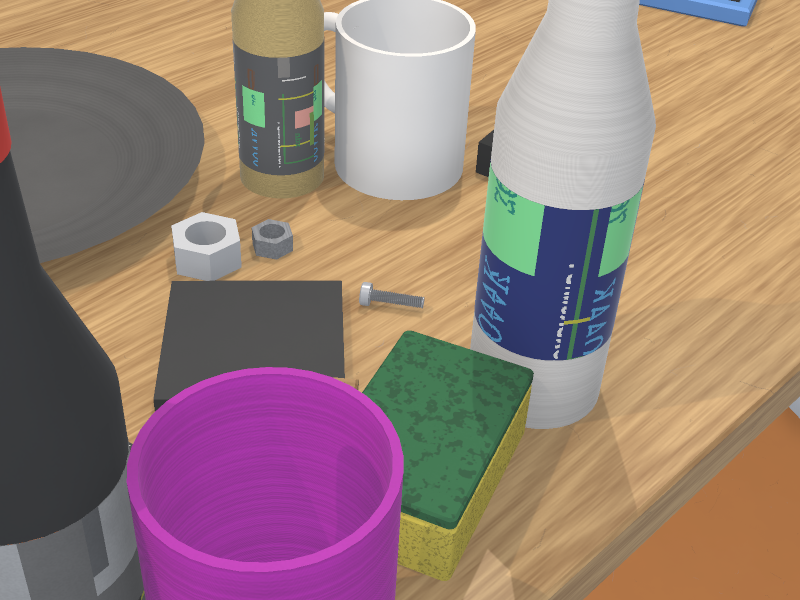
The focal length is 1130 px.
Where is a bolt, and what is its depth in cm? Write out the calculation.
Location: (387, 297)
Edge pixels: (360, 293), (413, 295)
Apparent span = √((413 - 360)² + (295 - 293)²) = 53 px
True span ≈ 2.6 cm
Distance = focal length × true span / apparent span = 1130 × 2.6 / 53 = 55.4 cm
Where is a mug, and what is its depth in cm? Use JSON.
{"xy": [401, 95], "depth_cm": 58.2}
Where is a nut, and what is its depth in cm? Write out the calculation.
Location: (272, 239)
Edge pixels: (252, 239), (292, 239)
Apparent span = 292 - 252 = 40 px
True span ≈ 2.0 cm
Distance = focal length × true span / apparent span = 1130 × 2.0 / 40 = 56.5 cm
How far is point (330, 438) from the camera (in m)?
0.354
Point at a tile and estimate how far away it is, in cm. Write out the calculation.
Location: (249, 330)
Edge pixels: (162, 346), (343, 344)
Apparent span = √((343 - 162)² + (346 - 344)²) = 181 px
True span ≈ 8.2 cm
Distance = focal length × true span / apparent span = 1130 × 8.2 / 181 = 51.2 cm
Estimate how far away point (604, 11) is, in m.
0.384
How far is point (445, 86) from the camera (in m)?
0.586
